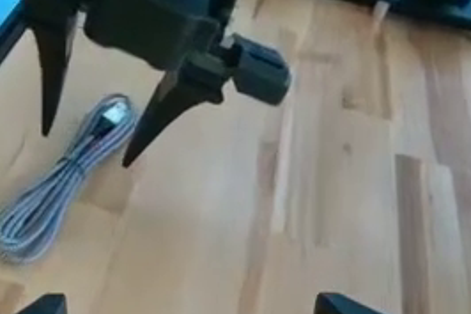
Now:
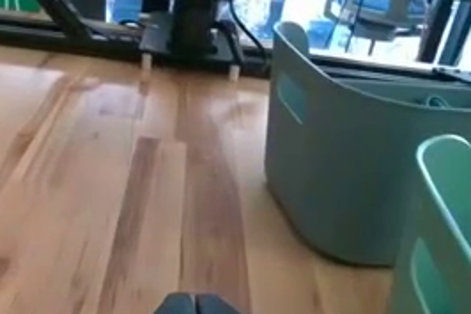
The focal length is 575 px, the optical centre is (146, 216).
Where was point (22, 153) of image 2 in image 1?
[271, 179]
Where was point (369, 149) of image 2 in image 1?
out of view
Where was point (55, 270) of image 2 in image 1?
out of view
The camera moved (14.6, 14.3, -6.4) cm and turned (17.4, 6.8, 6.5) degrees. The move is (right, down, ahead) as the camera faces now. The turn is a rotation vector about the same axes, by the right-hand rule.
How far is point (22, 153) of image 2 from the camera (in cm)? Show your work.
In image 1: (271, 179)
Lens distortion: small
Corrected for the turn = (271, 179) rotated by (-17.4, -6.8, -6.5) degrees = (208, 345)
Shift in y = 345 − 153 = 192 px
Pixels from centre = 345 − 216 = 129 px
Depth = (focal length × move down − pixels from centre × move ahead) / shift = (575 × 14.3 − 129 × (-6.4)) / 192 = (8222.5 − (-825.6)) / 192 = 9048.1 / 192 = 47.1 cm
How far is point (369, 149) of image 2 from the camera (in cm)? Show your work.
In image 1: out of view, so can't triangulate
Estimated depth ≈ 32.4 cm
